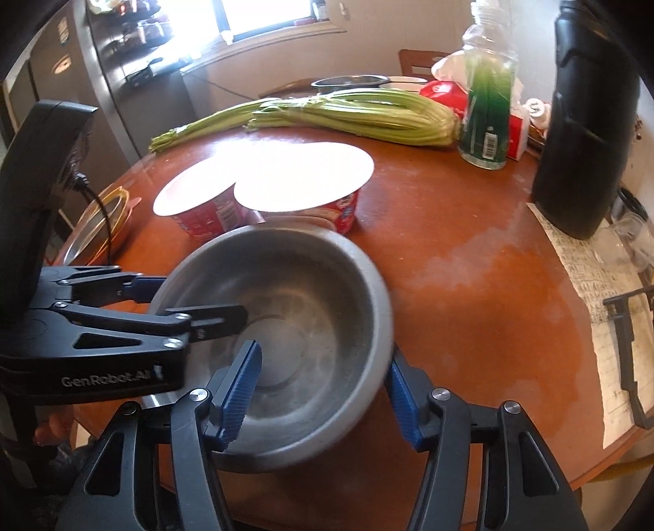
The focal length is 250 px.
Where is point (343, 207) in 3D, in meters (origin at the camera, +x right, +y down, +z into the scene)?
(0.015, -0.051, 0.176)

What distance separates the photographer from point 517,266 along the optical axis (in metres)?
0.160

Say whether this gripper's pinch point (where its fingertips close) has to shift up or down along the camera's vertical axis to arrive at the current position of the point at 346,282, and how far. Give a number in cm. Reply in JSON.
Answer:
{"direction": "up", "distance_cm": 3.5}

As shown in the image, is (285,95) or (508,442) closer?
(508,442)

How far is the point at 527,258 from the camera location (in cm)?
16.3

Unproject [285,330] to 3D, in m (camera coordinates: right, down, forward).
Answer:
(-0.024, 0.032, 0.157)

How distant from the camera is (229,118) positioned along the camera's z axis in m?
0.476

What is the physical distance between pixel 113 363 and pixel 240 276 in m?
0.115

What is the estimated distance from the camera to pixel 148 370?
0.068 metres

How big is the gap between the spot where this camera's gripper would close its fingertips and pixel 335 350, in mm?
13

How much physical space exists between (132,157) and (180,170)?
71.0 cm

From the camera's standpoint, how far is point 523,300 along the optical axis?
14.2 cm

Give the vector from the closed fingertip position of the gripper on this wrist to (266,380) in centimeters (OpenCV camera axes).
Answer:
(-3.5, 2.4, 1.1)

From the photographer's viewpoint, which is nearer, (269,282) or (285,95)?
(269,282)

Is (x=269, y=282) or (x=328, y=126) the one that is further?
(x=328, y=126)

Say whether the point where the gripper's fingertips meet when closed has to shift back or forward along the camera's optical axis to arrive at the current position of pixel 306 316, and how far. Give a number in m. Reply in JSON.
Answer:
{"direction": "forward", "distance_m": 0.028}

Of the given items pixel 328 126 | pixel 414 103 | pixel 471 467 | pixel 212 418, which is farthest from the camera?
pixel 328 126

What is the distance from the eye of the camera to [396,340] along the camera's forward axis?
0.483 feet

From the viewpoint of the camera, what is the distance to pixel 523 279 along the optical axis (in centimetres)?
15.2

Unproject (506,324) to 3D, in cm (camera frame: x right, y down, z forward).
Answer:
(12.4, 3.0, 13.6)

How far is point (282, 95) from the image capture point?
3.568ft

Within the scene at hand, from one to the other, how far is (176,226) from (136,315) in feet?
0.728

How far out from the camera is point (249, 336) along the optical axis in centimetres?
15.7

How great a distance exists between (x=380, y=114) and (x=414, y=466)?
0.369 m

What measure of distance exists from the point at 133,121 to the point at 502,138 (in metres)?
1.244

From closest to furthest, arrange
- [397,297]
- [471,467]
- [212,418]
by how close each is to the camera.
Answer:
[212,418] < [471,467] < [397,297]

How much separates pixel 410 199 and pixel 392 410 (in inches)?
7.44
